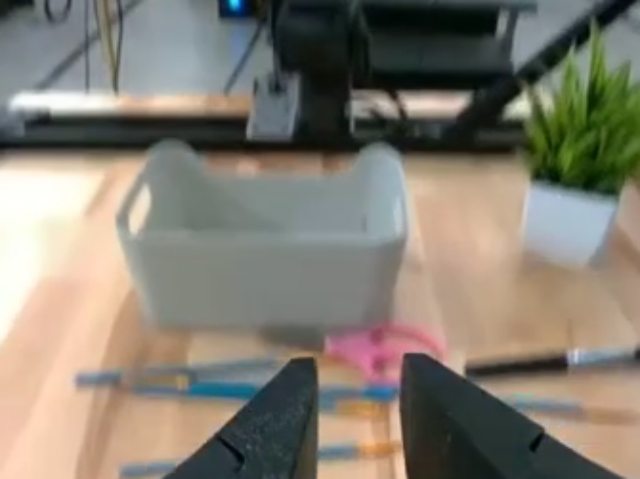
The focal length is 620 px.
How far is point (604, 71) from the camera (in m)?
0.441
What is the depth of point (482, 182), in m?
0.619
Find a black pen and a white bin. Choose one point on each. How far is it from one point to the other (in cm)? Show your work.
Black pen: at (585, 355), depth ≈ 40.4 cm
White bin: at (270, 249), depth ≈ 39.9 cm
Offset across the image ≈ 21.8 cm
Depth offset = 40.4 − 39.9 = 0.5 cm
Total distance = √(offset across the image² + depth offset²) = √(21.8² + 0.5²) = 21.8 cm
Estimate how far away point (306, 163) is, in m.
0.647
